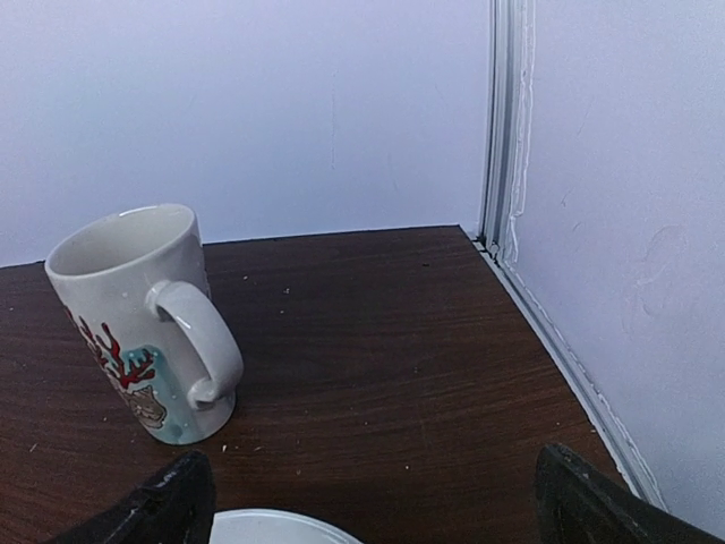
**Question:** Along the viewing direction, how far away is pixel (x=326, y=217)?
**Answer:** It's 494 mm away.

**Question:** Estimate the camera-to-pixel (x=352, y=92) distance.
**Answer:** Close to 422 mm.

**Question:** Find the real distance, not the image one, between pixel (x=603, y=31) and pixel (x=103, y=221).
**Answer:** I get 412 mm.

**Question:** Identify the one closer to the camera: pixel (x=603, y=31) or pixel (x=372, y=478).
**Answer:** Pixel (x=372, y=478) is closest.

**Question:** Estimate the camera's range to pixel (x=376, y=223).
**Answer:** It's about 504 mm away.

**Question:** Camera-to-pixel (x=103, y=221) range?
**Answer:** About 205 mm.

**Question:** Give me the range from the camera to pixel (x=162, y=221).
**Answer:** Roughly 216 mm.

